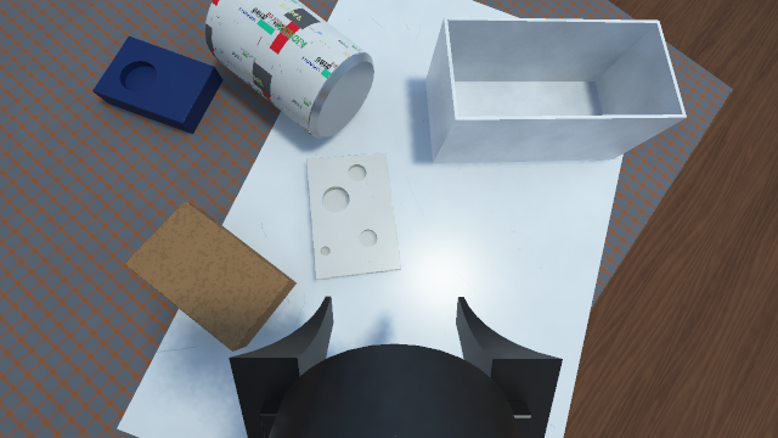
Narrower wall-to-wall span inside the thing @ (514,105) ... 7.7 centimetres
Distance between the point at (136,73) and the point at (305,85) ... 16.5 centimetres
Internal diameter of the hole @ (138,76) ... 2.8 centimetres
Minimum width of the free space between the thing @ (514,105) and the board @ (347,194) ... 4.1 centimetres
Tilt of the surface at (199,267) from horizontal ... 0°
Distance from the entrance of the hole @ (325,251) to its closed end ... 0.5 centimetres
